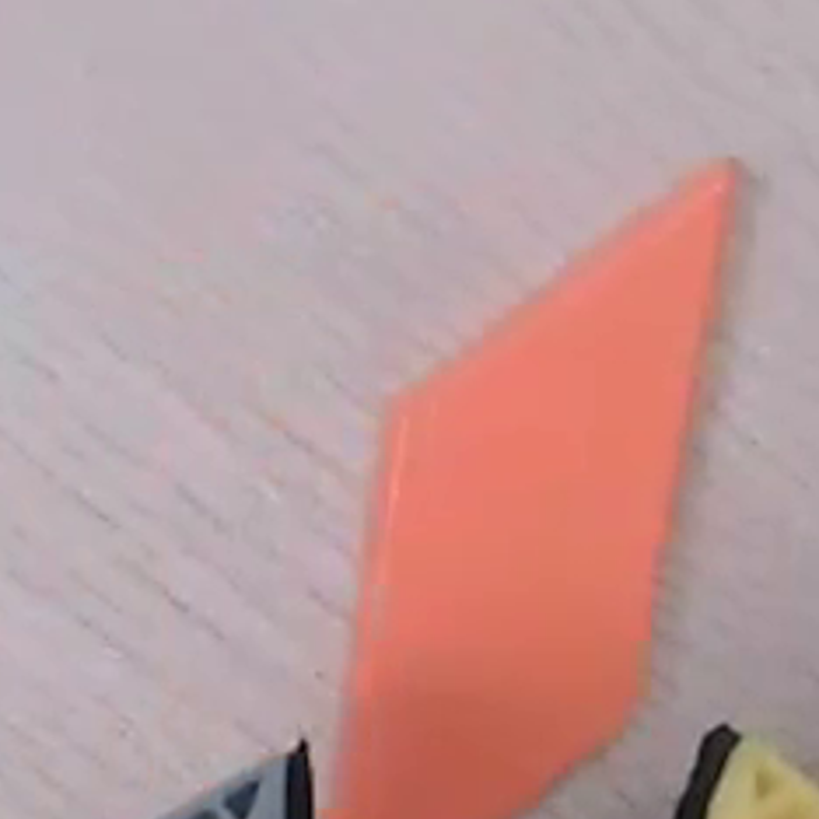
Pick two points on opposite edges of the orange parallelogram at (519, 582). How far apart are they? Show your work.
Actual span: about 2.5 cm
Endpoints: (368, 542), (652, 618)
Span in the image = sqrt((652 - 368)^2 + (618 - 542)^2) = 294 px
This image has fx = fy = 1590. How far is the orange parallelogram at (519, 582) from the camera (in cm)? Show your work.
Distance = focal length * actual span / span in the image = 1590 * 2.5 / 294 = 13.5 cm
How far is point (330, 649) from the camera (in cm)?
14.0
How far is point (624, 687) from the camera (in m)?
0.139
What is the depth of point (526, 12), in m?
0.132
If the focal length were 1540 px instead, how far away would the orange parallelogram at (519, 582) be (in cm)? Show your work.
Distance = focal length * actual span / span in the image = 1540 * 2.5 / 294 = 13.1 cm
